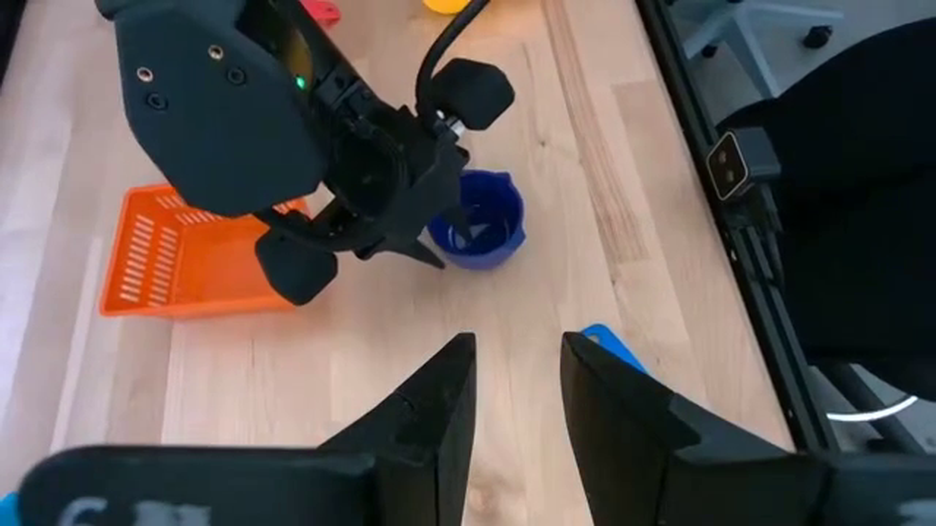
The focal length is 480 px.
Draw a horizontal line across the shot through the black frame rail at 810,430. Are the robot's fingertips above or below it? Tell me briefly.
In the shot, the robot's fingertips are above the black frame rail at 810,430.
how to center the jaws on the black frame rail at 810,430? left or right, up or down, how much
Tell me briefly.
Just 22.7 centimetres to the right and 16.4 centimetres down.
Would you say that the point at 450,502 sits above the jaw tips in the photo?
No.
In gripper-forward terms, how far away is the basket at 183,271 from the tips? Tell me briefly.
That'd be 30.3 centimetres.
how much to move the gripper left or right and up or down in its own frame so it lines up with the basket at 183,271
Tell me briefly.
Move 27.3 centimetres to the left and 9.3 centimetres down.
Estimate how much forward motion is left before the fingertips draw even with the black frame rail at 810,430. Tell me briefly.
Something like 17.5 centimetres.
